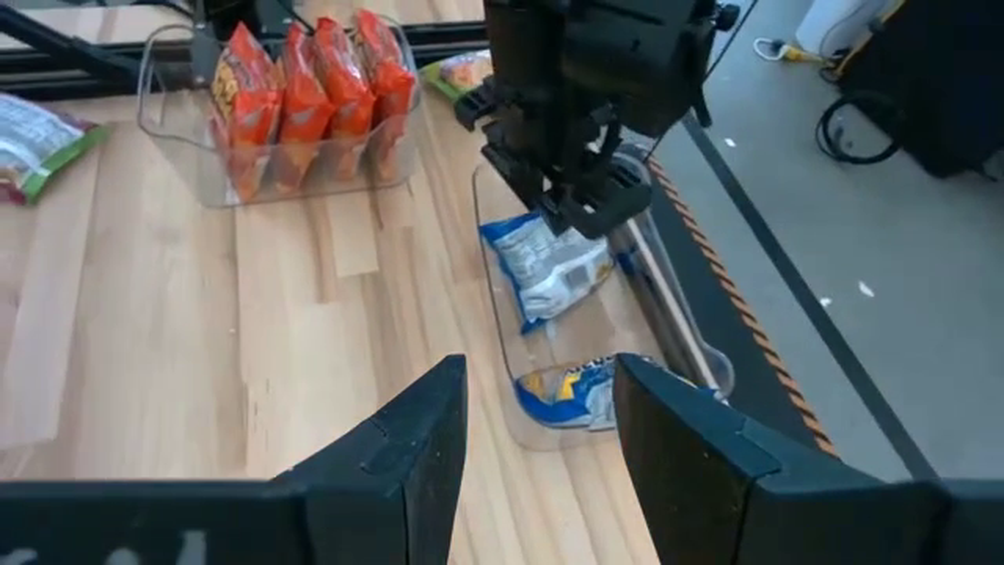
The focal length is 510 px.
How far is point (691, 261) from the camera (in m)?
1.603
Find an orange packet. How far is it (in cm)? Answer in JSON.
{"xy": [308, 109], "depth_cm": 49.1}
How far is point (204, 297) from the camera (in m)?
0.481
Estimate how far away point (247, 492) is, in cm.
3.4
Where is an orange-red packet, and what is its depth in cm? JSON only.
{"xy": [339, 68], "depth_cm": 51.1}
